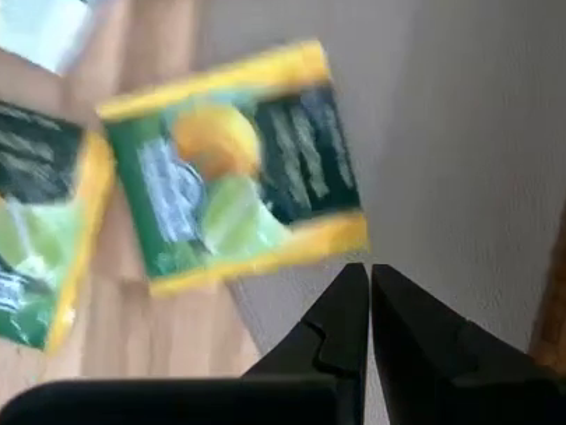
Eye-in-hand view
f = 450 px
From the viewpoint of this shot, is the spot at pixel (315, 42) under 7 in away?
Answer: yes
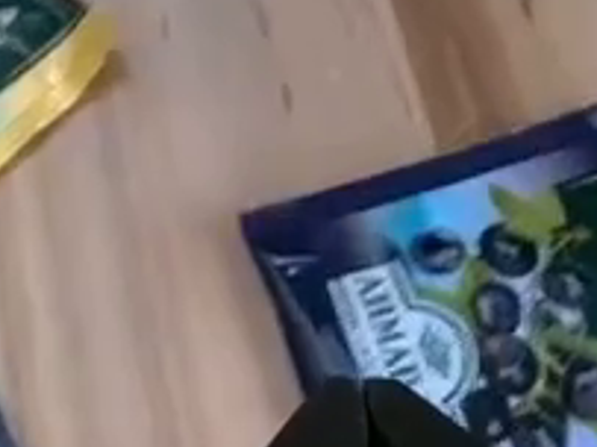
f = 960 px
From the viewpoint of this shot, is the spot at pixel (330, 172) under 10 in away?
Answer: yes
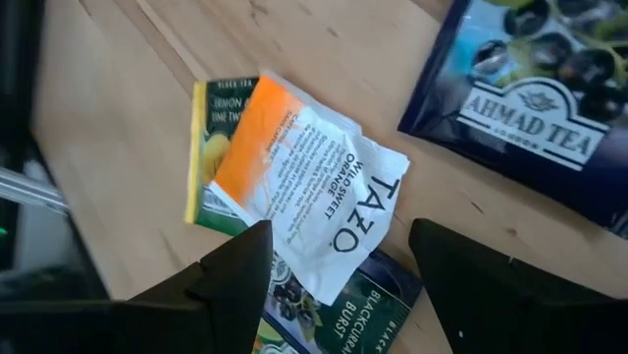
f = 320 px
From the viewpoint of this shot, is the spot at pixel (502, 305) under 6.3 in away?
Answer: yes
